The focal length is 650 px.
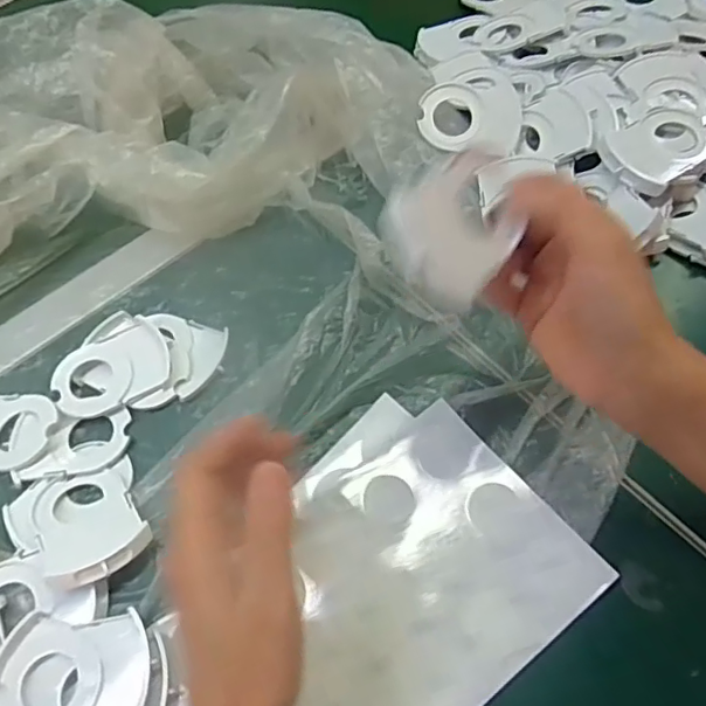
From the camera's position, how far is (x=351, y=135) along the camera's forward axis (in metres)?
0.500

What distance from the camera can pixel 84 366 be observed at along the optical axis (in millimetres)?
443

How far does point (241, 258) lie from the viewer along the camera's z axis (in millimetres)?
496

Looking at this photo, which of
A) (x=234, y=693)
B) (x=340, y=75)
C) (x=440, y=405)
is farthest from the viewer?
(x=340, y=75)

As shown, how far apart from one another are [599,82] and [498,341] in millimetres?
228

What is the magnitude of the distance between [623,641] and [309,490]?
185 mm

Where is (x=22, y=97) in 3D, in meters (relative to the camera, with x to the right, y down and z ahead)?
(-0.256, -0.198, 0.505)

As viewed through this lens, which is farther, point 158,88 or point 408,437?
point 158,88

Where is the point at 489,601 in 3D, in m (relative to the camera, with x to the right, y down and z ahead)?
(0.073, 0.133, 0.350)

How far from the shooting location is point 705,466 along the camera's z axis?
1.039 ft

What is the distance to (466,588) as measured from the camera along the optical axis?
1.161 feet

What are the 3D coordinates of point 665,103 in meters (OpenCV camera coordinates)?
(0.229, -0.182, 0.477)

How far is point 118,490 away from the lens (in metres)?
0.402

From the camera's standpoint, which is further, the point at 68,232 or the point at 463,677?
the point at 68,232

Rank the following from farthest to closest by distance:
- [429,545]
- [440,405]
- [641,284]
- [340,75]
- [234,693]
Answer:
[340,75] > [440,405] > [429,545] > [641,284] > [234,693]

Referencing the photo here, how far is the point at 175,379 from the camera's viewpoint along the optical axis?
0.437m

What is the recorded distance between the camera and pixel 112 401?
0.431 metres

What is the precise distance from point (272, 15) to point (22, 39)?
0.622ft

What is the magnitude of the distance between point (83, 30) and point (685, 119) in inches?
17.27

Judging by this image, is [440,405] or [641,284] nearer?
[641,284]

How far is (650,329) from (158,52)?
0.424 meters

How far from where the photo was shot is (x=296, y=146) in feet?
1.625

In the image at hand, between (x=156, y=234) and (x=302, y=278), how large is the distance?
0.128 m
